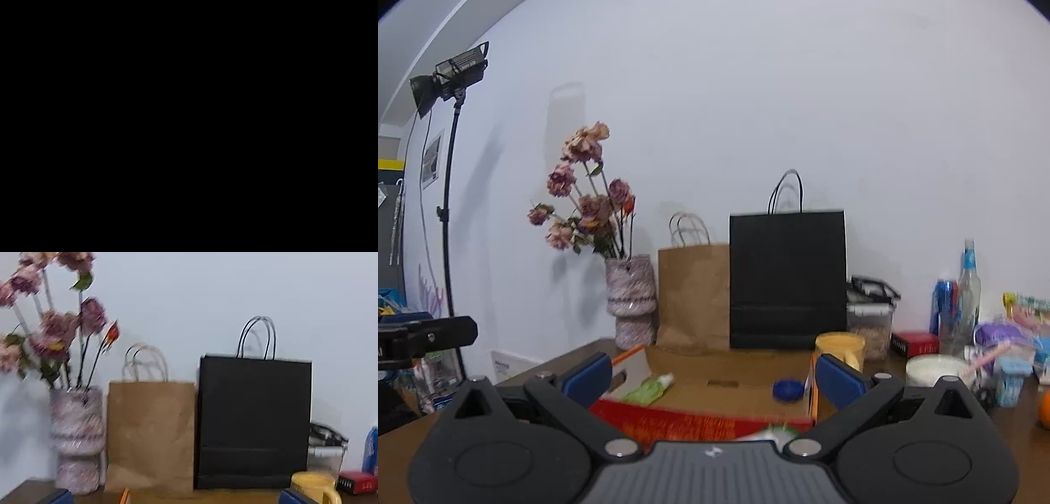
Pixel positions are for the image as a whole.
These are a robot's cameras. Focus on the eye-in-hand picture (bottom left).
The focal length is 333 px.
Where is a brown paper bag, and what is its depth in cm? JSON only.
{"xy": [150, 438], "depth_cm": 76.6}
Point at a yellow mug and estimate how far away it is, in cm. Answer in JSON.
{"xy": [315, 487], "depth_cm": 61.1}
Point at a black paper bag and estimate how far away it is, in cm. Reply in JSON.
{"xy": [253, 425], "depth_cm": 72.6}
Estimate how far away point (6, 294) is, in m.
0.612
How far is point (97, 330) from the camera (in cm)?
63.7
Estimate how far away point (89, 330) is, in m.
0.630
